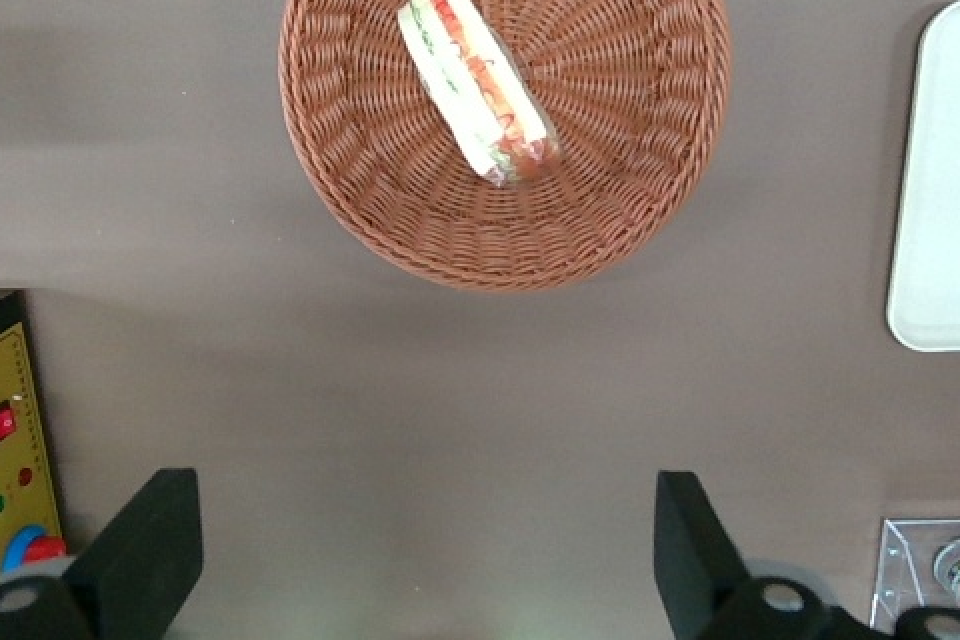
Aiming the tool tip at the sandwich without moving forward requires 0.7 cm right and 9.2 cm up.
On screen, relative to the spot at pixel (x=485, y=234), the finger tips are lower.
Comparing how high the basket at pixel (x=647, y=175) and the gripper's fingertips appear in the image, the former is higher.
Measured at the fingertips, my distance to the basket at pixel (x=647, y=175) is 41.2 cm.
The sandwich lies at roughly 46.3 cm from the camera.
